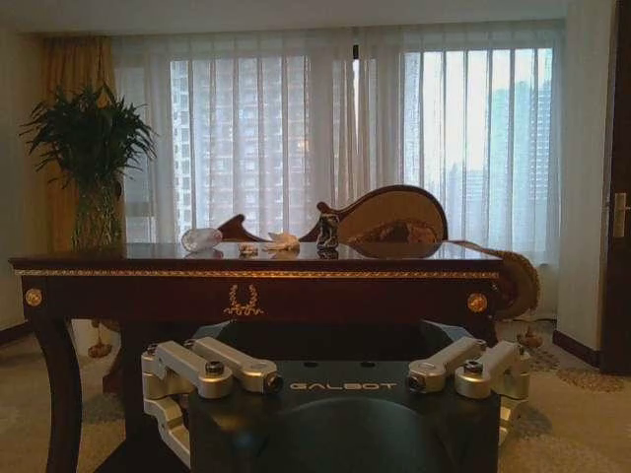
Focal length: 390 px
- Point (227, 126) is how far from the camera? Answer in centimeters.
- Around 313.8 centimeters
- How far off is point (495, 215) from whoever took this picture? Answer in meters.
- Around 3.067 meters
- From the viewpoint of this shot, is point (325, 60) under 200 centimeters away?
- No
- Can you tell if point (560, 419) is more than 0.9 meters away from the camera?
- Yes
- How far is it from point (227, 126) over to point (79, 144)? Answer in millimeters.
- Around 1130 millimeters
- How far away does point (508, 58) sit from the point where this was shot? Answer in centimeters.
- Around 298.5 centimeters
